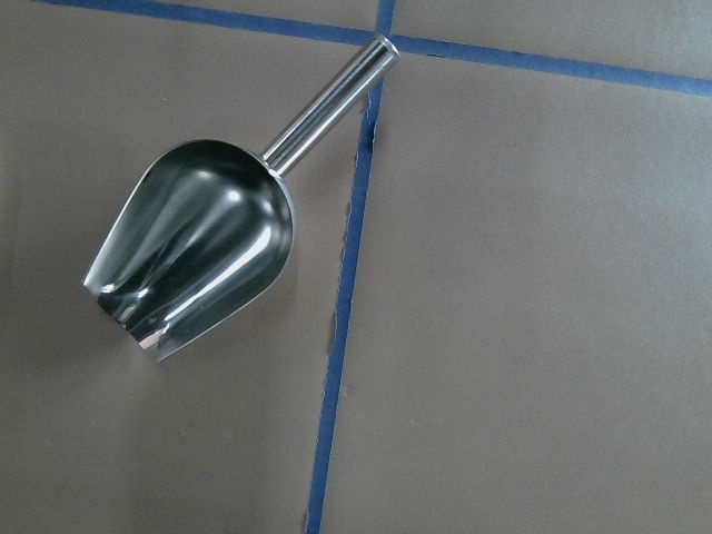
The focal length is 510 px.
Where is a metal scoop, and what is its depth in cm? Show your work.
Position in the image: (196, 257)
Endpoints: (115, 320), (391, 43)
Span in pixels = √((391 − 115)² + (320 − 43)²) = 391 px
True span ≈ 23.7 cm
Depth = focal length × true span ÷ span in pixels = 510 × 23.7 ÷ 391 = 30.9 cm
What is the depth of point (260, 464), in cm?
34.3
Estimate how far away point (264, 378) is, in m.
0.341
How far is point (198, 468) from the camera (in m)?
0.343
